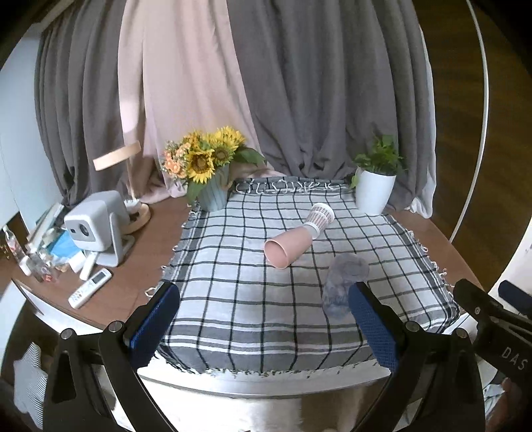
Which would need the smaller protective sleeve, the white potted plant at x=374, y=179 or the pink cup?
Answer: The pink cup.
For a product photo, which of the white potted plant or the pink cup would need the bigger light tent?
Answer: The white potted plant.
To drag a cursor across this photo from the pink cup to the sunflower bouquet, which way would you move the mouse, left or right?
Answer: Left.
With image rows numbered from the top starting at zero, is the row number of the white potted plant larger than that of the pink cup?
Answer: No.
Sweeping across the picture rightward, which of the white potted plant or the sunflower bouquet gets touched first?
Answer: The sunflower bouquet.
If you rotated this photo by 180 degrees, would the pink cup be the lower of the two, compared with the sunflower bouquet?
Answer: No.
